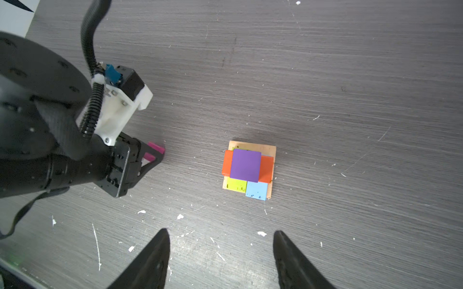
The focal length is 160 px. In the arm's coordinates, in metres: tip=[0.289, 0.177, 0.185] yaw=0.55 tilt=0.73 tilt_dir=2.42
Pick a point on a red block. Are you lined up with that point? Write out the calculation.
Red block: at (266, 170)
Going straight down, the gripper lands at: (249, 203)
Error right in the picture ≈ 0.029 m
Error up in the picture ≈ 0.043 m
Picture right, in the arm's axes = (cos(yaw), sin(yaw)) = (cos(0.55), sin(0.55)) = (0.853, 0.523)
Picture up, in the arm's axes = (-sin(yaw), cos(yaw)) = (-0.523, 0.853)
Move = error right × picture right + error up × picture up = 0.029 × (0.853, 0.523) + 0.043 × (-0.523, 0.853) = (0.002, 0.052) m
Goal = tip + move = (0.289, 0.177) + (0.002, 0.052) = (0.291, 0.229) m
Distance to move = √(0.002² + 0.052²) = 0.052 m
Lined up (within 0.02 m)? 0.052 ≥ 0.02, so no
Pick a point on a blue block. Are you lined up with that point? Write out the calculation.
Blue block: at (257, 191)
Going straight down, the gripper lands at: (249, 203)
Error right in the picture ≈ 0.014 m
Error up in the picture ≈ 0.019 m
Picture right, in the arm's axes = (cos(yaw), sin(yaw)) = (cos(0.55), sin(0.55)) = (0.853, 0.523)
Picture up, in the arm's axes = (-sin(yaw), cos(yaw)) = (-0.523, 0.853)
Move = error right × picture right + error up × picture up = 0.014 × (0.853, 0.523) + 0.019 × (-0.523, 0.853) = (0.002, 0.024) m
Goal = tip + move = (0.289, 0.177) + (0.002, 0.024) = (0.291, 0.201) m
Distance to move = √(0.002² + 0.024²) = 0.024 m
Lined up (within 0.02 m)? 0.024 ≥ 0.02, so no
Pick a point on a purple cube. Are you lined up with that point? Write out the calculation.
Purple cube: at (245, 165)
Going straight down, the gripper lands at: (249, 203)
Error right in the picture ≈ 0.007 m (measured parallel to the ground, though from here the point appears left of the landing spot)
Error up in the picture ≈ 0.046 m
Picture right, in the arm's axes = (cos(yaw), sin(yaw)) = (cos(0.55), sin(0.55)) = (0.853, 0.523)
Picture up, in the arm's axes = (-sin(yaw), cos(yaw)) = (-0.523, 0.853)
Move = error right × picture right + error up × picture up = 0.007 × (0.853, 0.523) + 0.046 × (-0.523, 0.853) = (-0.018, 0.043) m
Goal = tip + move = (0.289, 0.177) + (-0.018, 0.043) = (0.271, 0.220) m
Distance to move = √((-0.018)² + 0.043²) = 0.047 m
Lined up (within 0.02 m)? 0.047 ≥ 0.02, so no
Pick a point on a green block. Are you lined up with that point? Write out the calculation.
Green block: at (236, 186)
Going straight down, the gripper lands at: (249, 203)
Error right in the picture ≈ -0.015 m
Error up in the picture ≈ 0.025 m
Picture right, in the arm's axes = (cos(yaw), sin(yaw)) = (cos(0.55), sin(0.55)) = (0.853, 0.523)
Picture up, in the arm's axes = (-sin(yaw), cos(yaw)) = (-0.523, 0.853)
Move = error right × picture right + error up × picture up = -0.015 × (0.853, 0.523) + 0.025 × (-0.523, 0.853) = (-0.026, 0.013) m
Goal = tip + move = (0.289, 0.177) + (-0.026, 0.013) = (0.263, 0.190) m
Distance to move = √((-0.026)² + 0.013²) = 0.029 m
Lined up (within 0.02 m)? 0.029 ≥ 0.02, so no
